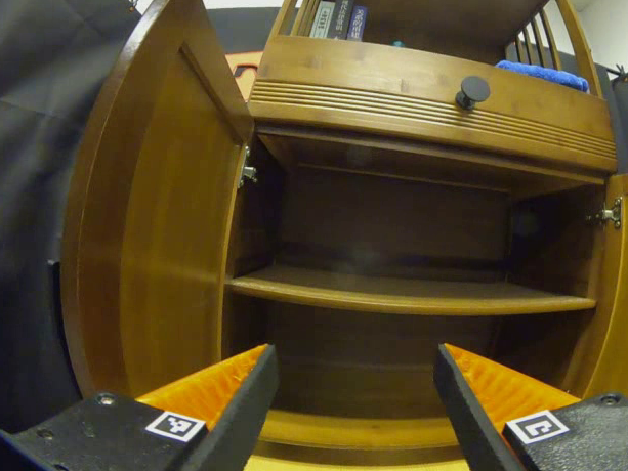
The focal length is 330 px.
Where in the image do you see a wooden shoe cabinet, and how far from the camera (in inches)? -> x=424, y=123, 14 inches
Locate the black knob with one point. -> x=472, y=90
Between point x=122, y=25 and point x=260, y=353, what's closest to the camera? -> point x=260, y=353
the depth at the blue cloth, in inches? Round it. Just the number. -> 14
